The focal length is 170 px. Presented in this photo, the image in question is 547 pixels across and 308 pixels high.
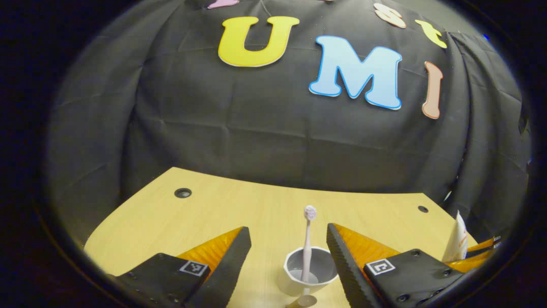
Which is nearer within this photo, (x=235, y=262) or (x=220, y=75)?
(x=235, y=262)

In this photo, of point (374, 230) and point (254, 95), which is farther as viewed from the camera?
point (254, 95)

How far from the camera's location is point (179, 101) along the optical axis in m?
0.58

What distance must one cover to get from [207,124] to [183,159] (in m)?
0.22

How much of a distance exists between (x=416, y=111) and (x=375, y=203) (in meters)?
0.51

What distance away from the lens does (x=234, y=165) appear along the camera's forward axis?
2.144ft

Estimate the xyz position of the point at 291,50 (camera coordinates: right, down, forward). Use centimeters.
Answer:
(5.9, -45.0, 50.6)

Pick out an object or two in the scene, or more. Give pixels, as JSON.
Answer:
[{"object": "white cup", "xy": [309, 272]}, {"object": "toothbrush", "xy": [306, 245]}]

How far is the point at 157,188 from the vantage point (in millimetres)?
434

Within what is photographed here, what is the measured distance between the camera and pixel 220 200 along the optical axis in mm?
442

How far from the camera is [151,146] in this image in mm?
652

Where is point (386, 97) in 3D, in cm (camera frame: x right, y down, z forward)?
(46.4, -26.9, 52.0)

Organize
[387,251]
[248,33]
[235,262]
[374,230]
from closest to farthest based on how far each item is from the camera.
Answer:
[387,251], [235,262], [374,230], [248,33]

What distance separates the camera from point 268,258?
0.26 metres

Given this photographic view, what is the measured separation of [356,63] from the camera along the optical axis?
492 millimetres

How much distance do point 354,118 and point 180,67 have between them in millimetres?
786

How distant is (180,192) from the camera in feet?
1.47

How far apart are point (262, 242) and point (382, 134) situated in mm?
645
